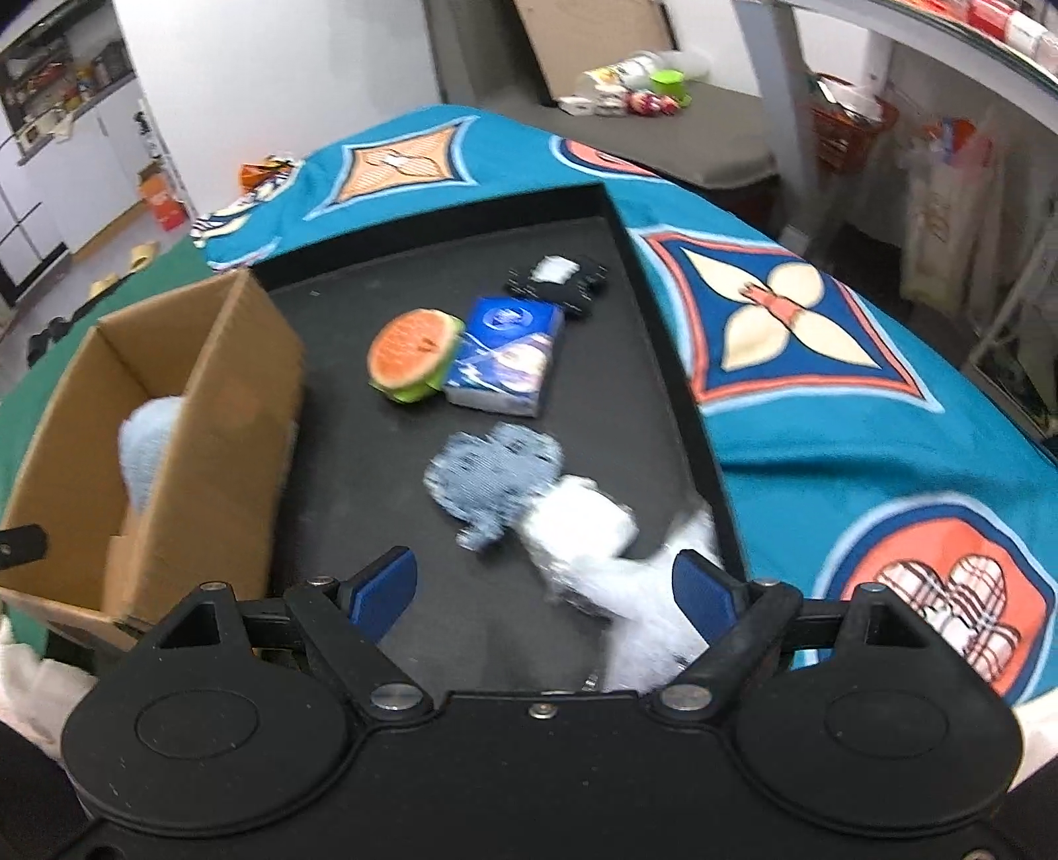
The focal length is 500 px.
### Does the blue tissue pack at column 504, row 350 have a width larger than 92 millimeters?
No.

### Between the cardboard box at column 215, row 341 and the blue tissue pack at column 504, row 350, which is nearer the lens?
The cardboard box is closest.

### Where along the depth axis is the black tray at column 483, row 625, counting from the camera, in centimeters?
Depth: 20.4 centimeters.

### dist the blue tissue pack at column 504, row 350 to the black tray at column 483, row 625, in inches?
~5.5 inches

